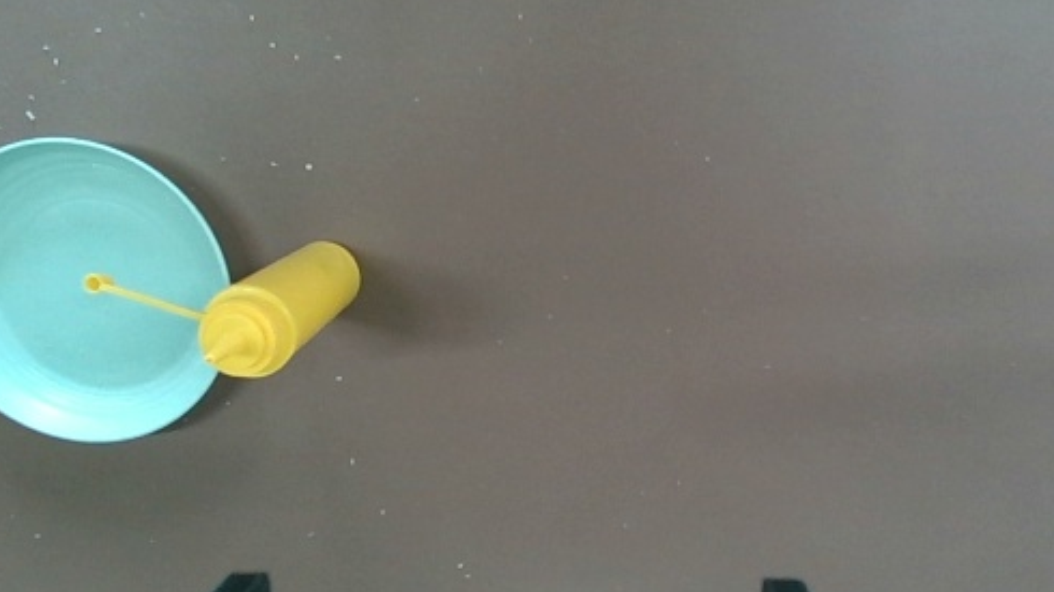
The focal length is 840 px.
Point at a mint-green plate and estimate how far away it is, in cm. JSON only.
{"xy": [16, 291], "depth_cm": 54.6}
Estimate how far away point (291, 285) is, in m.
0.446
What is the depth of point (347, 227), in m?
0.541
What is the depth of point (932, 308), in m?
0.551
